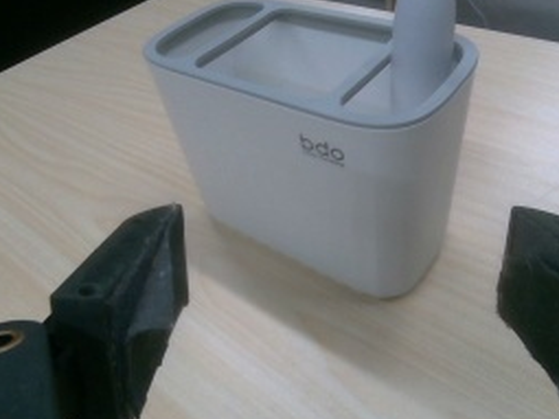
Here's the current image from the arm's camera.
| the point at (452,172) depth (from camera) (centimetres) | 21.7 |
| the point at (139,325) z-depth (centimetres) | 7.4 |
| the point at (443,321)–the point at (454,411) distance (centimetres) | 4.4 |
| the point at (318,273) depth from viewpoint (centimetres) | 26.4 |
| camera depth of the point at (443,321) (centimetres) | 23.3 |
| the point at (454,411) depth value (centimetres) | 20.3 |
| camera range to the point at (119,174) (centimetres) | 35.4 |
